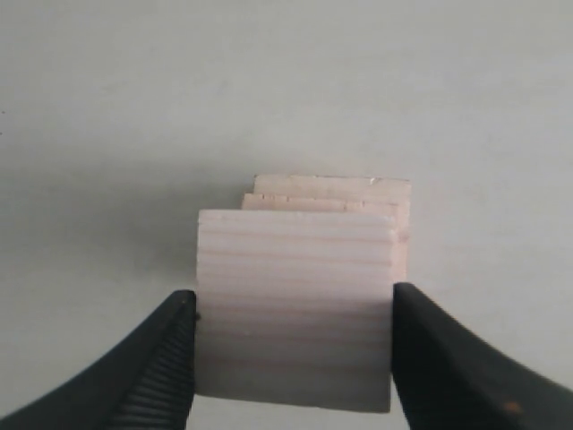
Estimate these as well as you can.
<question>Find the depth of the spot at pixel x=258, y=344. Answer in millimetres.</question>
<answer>Roughly 113 mm from the viewpoint.</answer>
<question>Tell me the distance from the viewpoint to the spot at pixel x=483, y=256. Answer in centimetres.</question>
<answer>Depth: 28.8 cm.</answer>
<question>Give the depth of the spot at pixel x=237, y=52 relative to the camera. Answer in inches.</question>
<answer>It's roughly 12.1 in from the lens.</answer>
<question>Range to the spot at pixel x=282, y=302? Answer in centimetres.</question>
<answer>The spot at pixel x=282, y=302 sits about 11.3 cm away.</answer>
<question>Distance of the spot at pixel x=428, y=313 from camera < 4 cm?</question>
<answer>no</answer>
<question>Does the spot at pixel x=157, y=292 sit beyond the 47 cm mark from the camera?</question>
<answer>no</answer>
